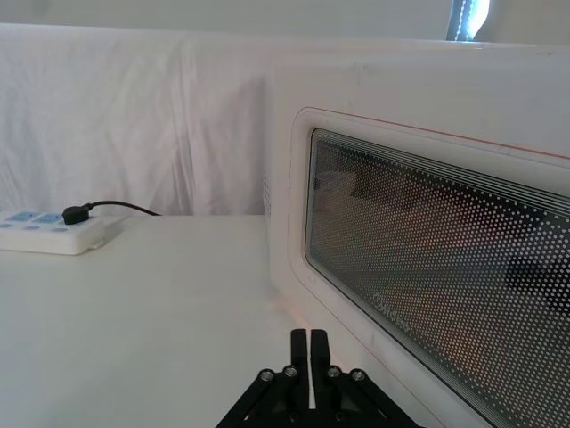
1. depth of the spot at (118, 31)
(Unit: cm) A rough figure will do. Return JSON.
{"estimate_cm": 58}
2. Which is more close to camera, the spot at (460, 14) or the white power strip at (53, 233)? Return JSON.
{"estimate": "white power strip at (53, 233)"}
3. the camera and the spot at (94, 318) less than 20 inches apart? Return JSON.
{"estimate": true}
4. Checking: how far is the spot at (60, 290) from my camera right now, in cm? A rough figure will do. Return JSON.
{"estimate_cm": 40}
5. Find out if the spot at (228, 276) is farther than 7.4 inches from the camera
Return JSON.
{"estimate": true}
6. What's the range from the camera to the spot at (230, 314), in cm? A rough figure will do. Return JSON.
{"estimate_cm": 37}
